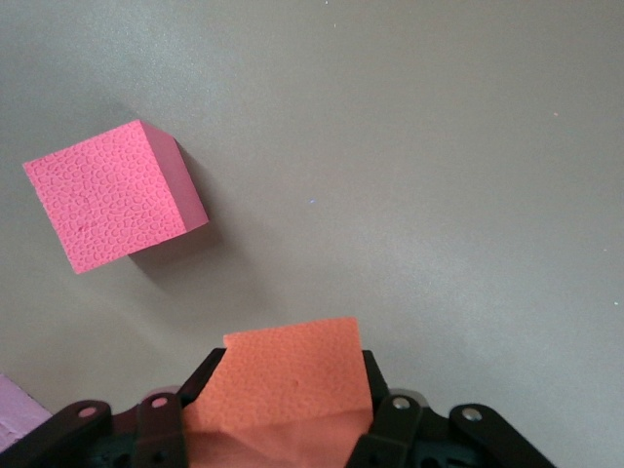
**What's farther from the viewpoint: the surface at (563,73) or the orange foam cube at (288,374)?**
The surface at (563,73).

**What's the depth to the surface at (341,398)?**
4.3 in.

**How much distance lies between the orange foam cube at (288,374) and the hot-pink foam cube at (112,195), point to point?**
5.1 in.

